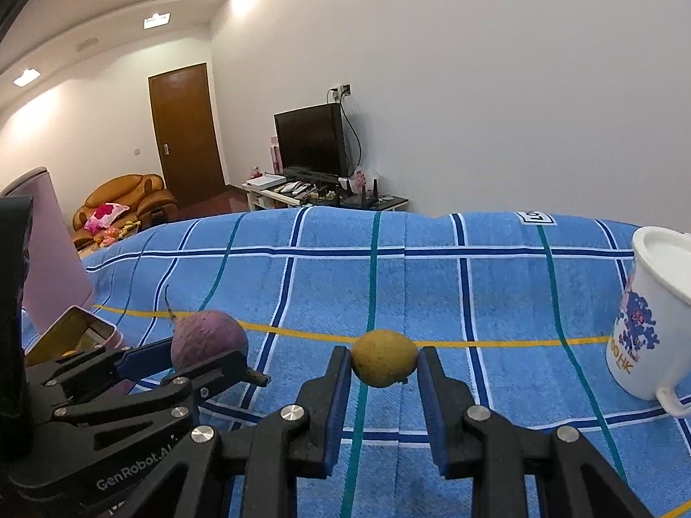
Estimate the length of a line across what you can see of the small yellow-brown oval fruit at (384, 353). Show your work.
True size ≈ 2.4 cm
Opposite edges: (381, 329), (388, 386)
Size in the image = √((388 − 381)² + (386 − 329)²) = 57 px
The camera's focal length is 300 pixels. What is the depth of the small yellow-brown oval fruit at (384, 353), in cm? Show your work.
Depth = focal length × true size ÷ size in the image = 300 × 2.4 ÷ 57 = 12.6 cm
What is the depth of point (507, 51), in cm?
82.1
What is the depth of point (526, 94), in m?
0.865
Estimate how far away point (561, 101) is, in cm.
78.4
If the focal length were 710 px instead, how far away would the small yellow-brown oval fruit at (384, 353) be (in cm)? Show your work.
Depth = focal length × true size ÷ size in the image = 710 × 2.4 ÷ 57 = 29.9 cm
